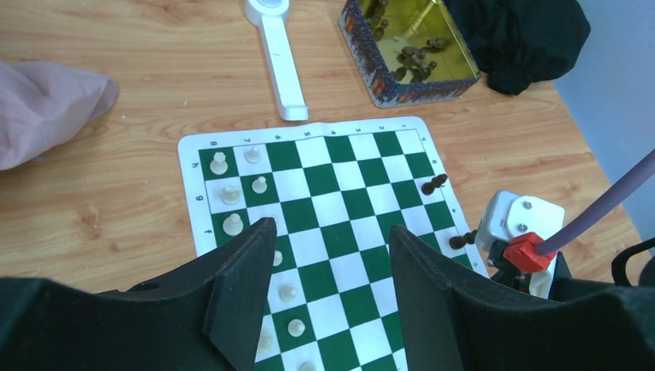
**Depth reading at the point at <418, 56>?**
About 51.6 cm from the camera.

**Could you estimate how far the point at <587, 196> is from the camera?**
That's 56.0 cm.

**In three-dimensional space, how far apart are the point at <358, 79> and the point at <418, 56>?**
11.3 cm or so.

**distance from camera to the point at <358, 79>?**
48.2 cm.

**What distance is the point at <296, 327> from the camera at?**
Close to 32.1 cm.

**Can you tell how far the point at <18, 267> is from the camera?**
Somewhere near 27.3 cm.

